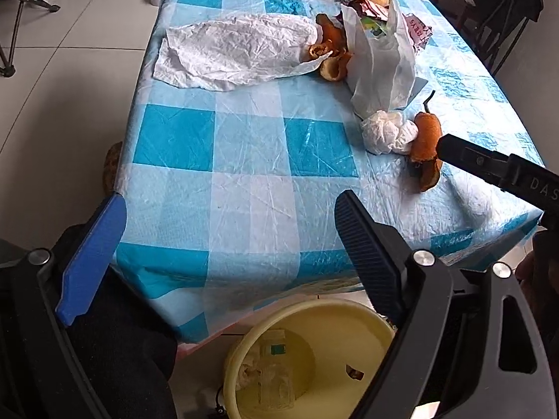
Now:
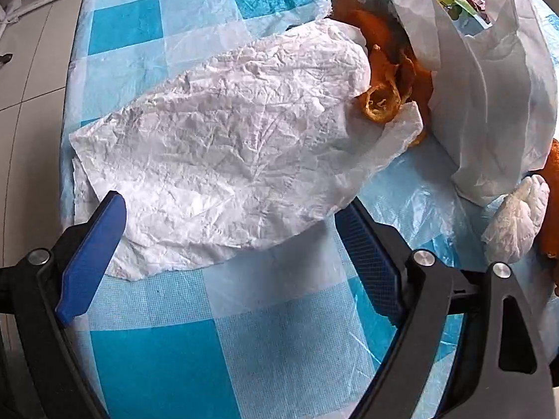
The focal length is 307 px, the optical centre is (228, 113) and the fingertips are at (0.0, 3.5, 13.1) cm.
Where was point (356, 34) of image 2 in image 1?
[317, 25]
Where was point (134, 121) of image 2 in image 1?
[204, 28]
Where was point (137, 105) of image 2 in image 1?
[208, 22]
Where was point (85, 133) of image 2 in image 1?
[175, 28]
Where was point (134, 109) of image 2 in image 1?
[206, 24]
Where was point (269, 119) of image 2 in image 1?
[266, 42]
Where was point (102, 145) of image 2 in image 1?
[183, 35]
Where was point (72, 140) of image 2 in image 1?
[167, 29]
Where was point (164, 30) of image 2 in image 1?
[222, 6]
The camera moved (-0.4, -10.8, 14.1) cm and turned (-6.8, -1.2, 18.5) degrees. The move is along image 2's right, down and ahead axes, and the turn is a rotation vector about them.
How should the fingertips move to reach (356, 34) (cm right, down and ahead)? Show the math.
Match in image 1: (317, 25)
Lens distortion: too large to triangulate
Depth ≈ 13.7 cm
Right of the camera ≈ 6.3 cm
Down from the camera ≈ -3.8 cm
Offset = (right, down, depth) − fingertips = (6.3, -3.8, 13.7) − (0.0, 3.5, 13.1) = (6.3, -7.3, 0.6) cm
Is that point where the fingertips would close? no
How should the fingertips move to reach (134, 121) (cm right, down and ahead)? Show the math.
Match in image 1: (204, 28)
Lens distortion: small
With the camera's turn undone = (204, 28) rotated by (6.8, 1.2, -18.5) degrees = (177, 0)
Shift in y = 0 − 121 = -121 px
Pixels from centre = 0 − 113 = -113 px
Depth = (focal length × move down − pixels from centre × move ahead) ÷ shift = (307 × (-10.8) − (-113) × 14.1) ÷ (-121) = (-3315.6 − (-1593.3)) ÷ (-121) = -1722.3 ÷ (-121) = 14.2 cm
Right of the camera = (x − centre x) × depth ÷ focal length = (134 − 228) × 14.2 ÷ 307 = -4.3 cm
Down from the camera = (y − centre y) × depth ÷ focal length = (121 − 113) × 14.2 ÷ 307 = 0.4 cm
Offset = (right, down, depth) − fingertips = (-4.3, 0.4, 14.2) − (0.0, 3.5, 13.1) = (-4.3, -3.1, 1.1) cm
Is that point where the fingertips would close? no
